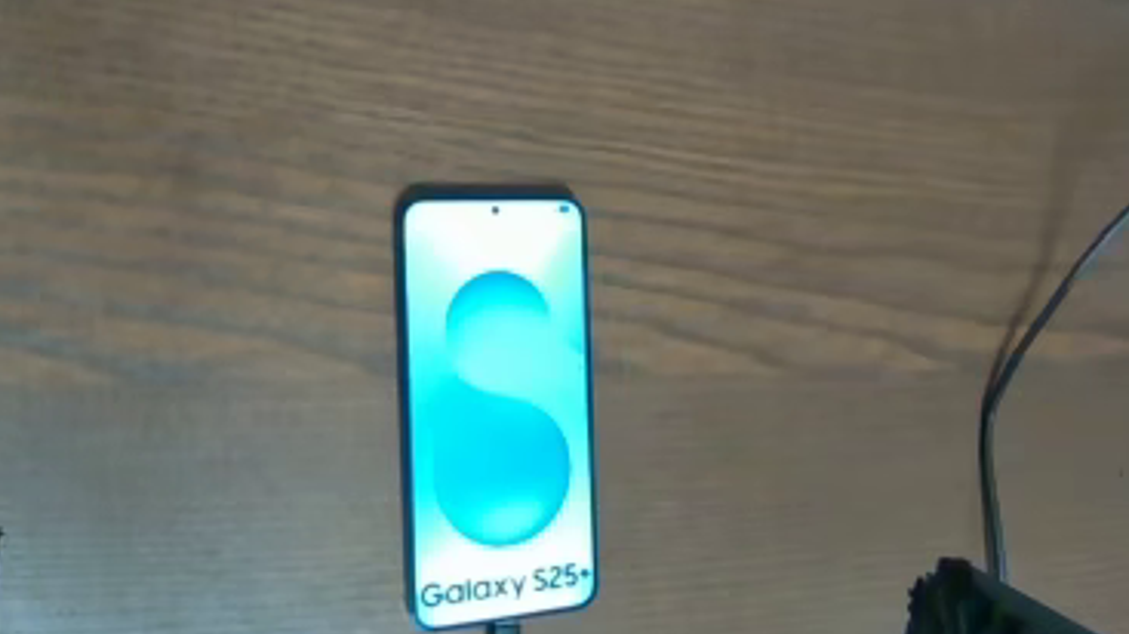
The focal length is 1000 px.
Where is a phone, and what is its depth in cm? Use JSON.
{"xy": [490, 281], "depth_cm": 37.2}
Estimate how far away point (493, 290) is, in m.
0.372
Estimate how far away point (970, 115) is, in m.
0.474
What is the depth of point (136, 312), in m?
0.335
